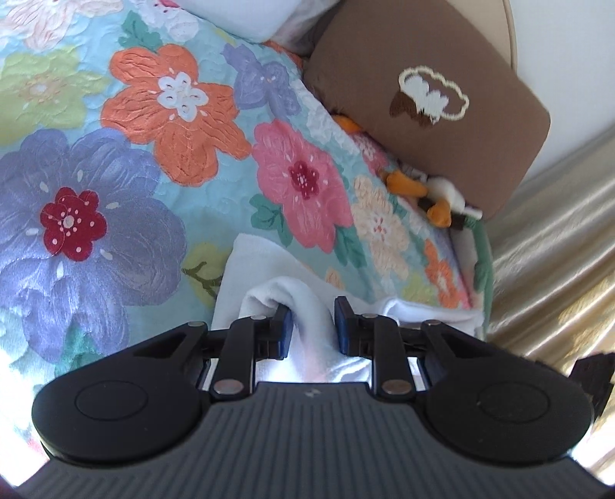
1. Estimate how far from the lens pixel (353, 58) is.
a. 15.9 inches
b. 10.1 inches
a.
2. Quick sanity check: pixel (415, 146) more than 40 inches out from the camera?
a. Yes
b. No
b.
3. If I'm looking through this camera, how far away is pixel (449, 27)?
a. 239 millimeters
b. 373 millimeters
b.
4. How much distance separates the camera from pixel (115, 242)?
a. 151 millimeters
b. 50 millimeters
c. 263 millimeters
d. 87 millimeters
a.
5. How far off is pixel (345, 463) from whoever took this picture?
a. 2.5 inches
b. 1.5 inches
b.
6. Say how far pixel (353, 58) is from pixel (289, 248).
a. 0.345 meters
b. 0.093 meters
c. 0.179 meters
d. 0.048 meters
a.
